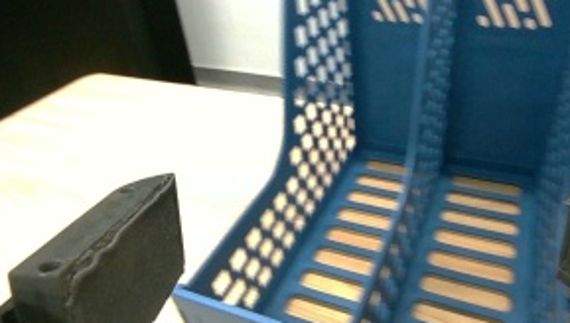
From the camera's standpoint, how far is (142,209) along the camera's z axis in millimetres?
81

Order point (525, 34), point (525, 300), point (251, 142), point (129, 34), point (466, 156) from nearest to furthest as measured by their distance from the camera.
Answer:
point (525, 300) → point (525, 34) → point (466, 156) → point (251, 142) → point (129, 34)

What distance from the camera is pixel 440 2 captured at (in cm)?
24.1

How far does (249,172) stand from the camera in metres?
0.428

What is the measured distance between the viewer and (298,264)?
1.050 ft

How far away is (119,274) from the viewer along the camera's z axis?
0.073 meters

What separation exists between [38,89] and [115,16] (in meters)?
0.400

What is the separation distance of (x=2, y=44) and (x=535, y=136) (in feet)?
5.451

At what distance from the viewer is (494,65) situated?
0.315 meters

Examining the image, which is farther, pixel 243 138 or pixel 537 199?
pixel 243 138

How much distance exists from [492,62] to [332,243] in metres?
0.188

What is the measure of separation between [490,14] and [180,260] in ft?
0.972

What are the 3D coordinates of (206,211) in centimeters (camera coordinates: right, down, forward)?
(-6.8, 4.5, 39.1)

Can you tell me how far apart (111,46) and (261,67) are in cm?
56.6

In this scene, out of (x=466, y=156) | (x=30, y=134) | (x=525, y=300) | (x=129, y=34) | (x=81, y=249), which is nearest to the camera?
(x=81, y=249)

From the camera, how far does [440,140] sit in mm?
346

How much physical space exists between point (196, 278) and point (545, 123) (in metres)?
0.286

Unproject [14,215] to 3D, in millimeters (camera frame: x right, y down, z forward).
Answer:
(-252, 51, 433)

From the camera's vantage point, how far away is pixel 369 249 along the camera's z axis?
12.74 inches

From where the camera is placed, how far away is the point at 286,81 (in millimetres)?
269

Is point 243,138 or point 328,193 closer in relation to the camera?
point 328,193

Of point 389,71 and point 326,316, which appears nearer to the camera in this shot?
point 326,316

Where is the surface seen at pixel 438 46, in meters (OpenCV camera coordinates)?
(0.097, -0.072, 0.259)
